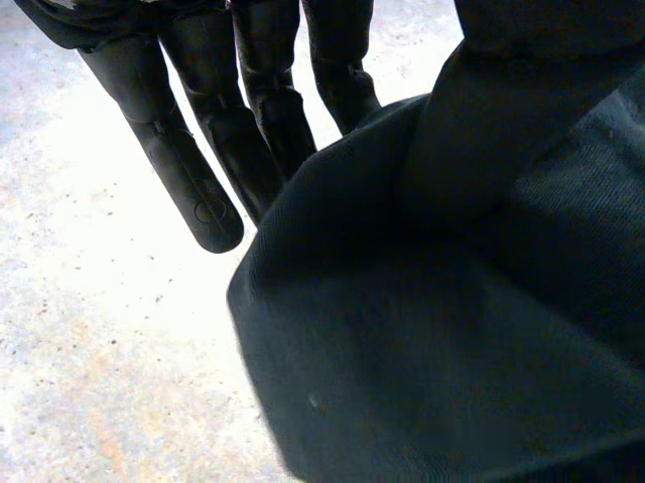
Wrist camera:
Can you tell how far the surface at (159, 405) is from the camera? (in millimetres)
660 millimetres
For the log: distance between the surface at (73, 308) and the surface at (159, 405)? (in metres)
0.239 metres
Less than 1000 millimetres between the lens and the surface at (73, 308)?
yes
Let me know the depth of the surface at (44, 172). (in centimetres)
81.5 centimetres
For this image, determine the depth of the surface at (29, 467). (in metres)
0.598 metres
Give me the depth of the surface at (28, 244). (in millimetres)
746 millimetres
